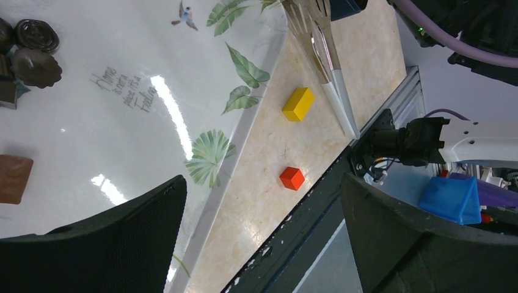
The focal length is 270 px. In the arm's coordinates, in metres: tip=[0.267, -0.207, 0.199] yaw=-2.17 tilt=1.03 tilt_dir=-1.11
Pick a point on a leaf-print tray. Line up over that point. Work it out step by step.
Leaf-print tray: pixel (143, 118)
Spot straight below the gripper: (160, 160)
Offset right in the image: about -0.018 m
Offset up in the image: about 0.044 m
Image right, in the arm's axes = (cos(yaw), sin(yaw)) = (cos(-2.17), sin(-2.17)) = (-0.564, -0.826)
Image up, in the arm's axes = (-sin(yaw), cos(yaw)) = (0.826, -0.564)
Move = offset right * image right + offset up * image up = -0.018 * (-0.564, -0.826) + 0.044 * (0.826, -0.564) = (0.046, -0.010) m
New position = tip + move = (0.267, -0.207) + (0.046, -0.010) = (0.313, -0.217) m
Distance to move = sqrt(0.046^2 + (-0.010)^2) = 0.047 m
Lined up to begin with (within 0.02 m)? 0.047 >= 0.02, so no
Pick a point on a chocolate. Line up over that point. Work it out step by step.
Chocolate: pixel (35, 33)
Spot straight below the gripper: (160, 160)
Offset right in the image: about -0.102 m
Offset up in the image: about 0.103 m
Image right, in the arm's axes = (cos(yaw), sin(yaw)) = (cos(-2.17), sin(-2.17)) = (-0.564, -0.826)
Image up, in the arm's axes = (-sin(yaw), cos(yaw)) = (0.826, -0.564)
Move = offset right * image right + offset up * image up = -0.102 * (-0.564, -0.826) + 0.103 * (0.826, -0.564) = (0.143, 0.026) m
New position = tip + move = (0.267, -0.207) + (0.143, 0.026) = (0.410, -0.181) m
Distance to move = sqrt(0.143^2 + 0.026^2) = 0.145 m
Lined up to begin with (within 0.02 m)? 0.145 >= 0.02, so no
